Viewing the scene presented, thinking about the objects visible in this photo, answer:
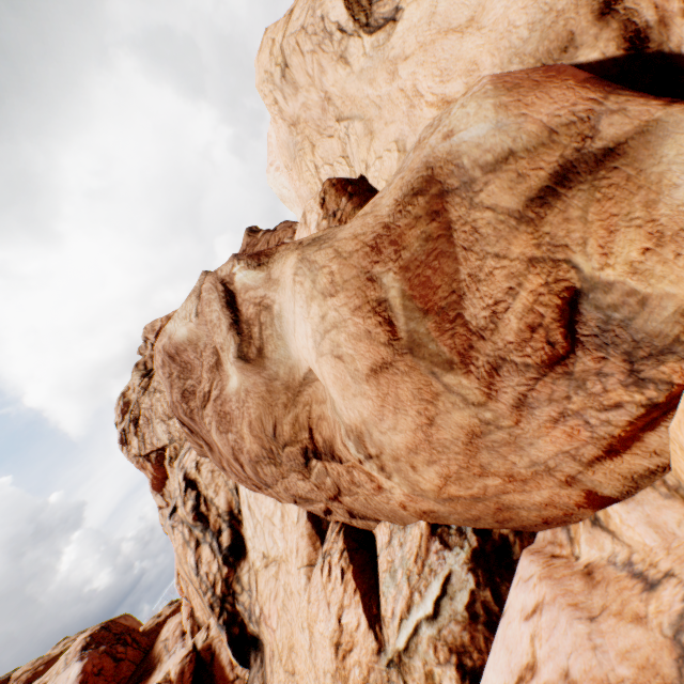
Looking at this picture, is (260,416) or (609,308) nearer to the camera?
(609,308)

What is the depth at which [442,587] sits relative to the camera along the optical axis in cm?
697

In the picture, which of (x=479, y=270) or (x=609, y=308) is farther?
(x=479, y=270)

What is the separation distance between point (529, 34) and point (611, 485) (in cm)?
816

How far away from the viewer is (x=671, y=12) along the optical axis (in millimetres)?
5191

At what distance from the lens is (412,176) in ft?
20.5

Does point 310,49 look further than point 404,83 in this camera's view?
Yes

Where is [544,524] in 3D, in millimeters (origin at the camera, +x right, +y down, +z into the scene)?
(3889, 3499, 6566)

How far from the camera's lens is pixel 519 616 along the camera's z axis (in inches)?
234

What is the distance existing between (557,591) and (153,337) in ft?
131

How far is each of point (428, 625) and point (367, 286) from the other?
267 inches

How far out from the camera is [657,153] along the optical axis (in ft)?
15.6

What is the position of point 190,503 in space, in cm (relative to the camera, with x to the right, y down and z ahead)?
(-683, 732, 1545)

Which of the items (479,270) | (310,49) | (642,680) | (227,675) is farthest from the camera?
(227,675)

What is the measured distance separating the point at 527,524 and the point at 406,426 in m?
3.25

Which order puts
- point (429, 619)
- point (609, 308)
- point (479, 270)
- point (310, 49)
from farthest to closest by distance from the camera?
point (310, 49)
point (429, 619)
point (479, 270)
point (609, 308)

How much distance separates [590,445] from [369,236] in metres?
4.93

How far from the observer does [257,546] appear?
42.7ft

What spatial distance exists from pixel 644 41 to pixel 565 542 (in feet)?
27.8

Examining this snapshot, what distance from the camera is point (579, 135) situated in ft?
16.9

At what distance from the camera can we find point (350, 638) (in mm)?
7898

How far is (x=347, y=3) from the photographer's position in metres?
10.3

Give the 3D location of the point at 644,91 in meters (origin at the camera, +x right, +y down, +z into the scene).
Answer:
(5.00, -4.14, 5.64)
